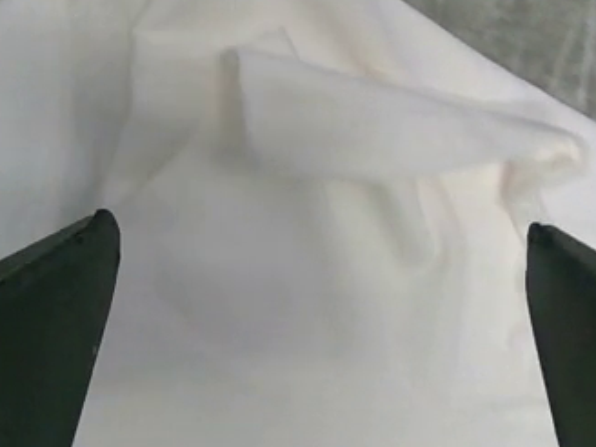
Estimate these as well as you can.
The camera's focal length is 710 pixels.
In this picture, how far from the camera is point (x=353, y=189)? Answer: 31 centimetres
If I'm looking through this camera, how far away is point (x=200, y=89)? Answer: 27 centimetres
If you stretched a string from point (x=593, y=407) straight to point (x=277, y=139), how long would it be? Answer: 20 centimetres
